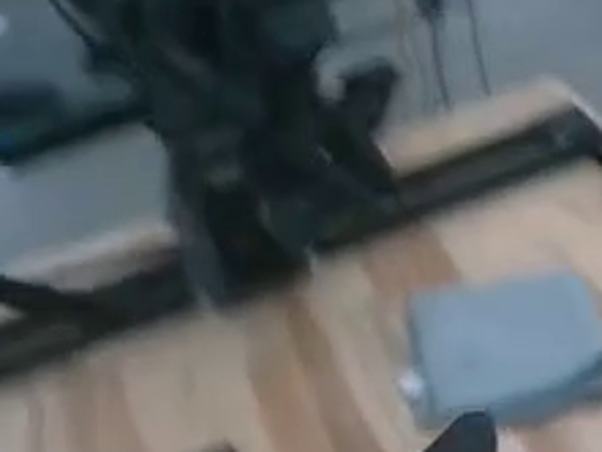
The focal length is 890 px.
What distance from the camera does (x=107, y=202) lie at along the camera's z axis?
9.160ft

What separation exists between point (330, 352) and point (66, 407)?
236mm

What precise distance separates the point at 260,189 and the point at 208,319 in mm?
132

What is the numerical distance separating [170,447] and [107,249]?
11.67 inches

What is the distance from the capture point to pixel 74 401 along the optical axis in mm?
824

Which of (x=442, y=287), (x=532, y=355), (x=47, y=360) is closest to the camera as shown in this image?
(x=532, y=355)

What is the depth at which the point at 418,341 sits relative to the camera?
0.741 metres

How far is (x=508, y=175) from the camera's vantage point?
89.9cm

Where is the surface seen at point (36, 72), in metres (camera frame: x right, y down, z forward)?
(-0.318, -0.189, 1.209)

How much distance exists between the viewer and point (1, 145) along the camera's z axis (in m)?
1.123

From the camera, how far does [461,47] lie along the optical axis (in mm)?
3003

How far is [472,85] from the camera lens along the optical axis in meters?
2.786

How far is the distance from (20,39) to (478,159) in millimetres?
688

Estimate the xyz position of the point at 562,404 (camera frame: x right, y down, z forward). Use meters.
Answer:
(0.202, 0.138, 0.657)

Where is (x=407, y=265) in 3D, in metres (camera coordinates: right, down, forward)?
(0.104, 0.038, 0.844)

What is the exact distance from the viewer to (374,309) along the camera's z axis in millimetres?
808

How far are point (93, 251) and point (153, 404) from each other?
0.245 m

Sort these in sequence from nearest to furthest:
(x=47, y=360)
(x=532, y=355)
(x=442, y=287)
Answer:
1. (x=532, y=355)
2. (x=442, y=287)
3. (x=47, y=360)

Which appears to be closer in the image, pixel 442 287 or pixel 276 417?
pixel 276 417

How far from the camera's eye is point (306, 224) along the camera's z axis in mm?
873

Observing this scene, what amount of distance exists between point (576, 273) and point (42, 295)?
47.5cm

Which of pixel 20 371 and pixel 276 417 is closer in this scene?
pixel 276 417
